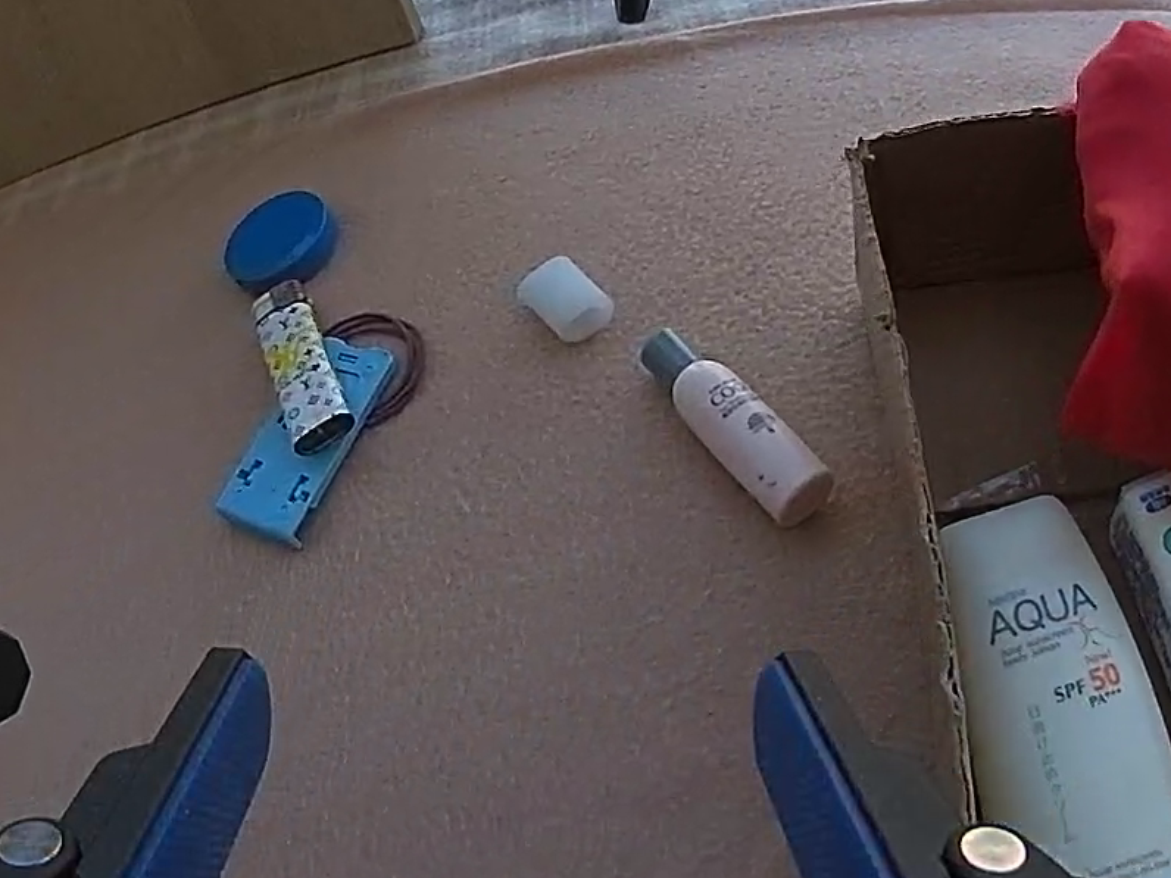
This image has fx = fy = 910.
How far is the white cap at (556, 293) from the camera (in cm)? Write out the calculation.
True span ~ 3.2 cm
Opposite edges: (532, 269), (596, 334)
Apparent span = sqrt((596 - 532)**2 + (334 - 269)**2) = 91 px
Depth = focal length * true span / apparent span = 910 * 3.2 / 91 = 32.0 cm
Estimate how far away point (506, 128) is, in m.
0.37
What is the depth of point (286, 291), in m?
0.34
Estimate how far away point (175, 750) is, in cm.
9.0
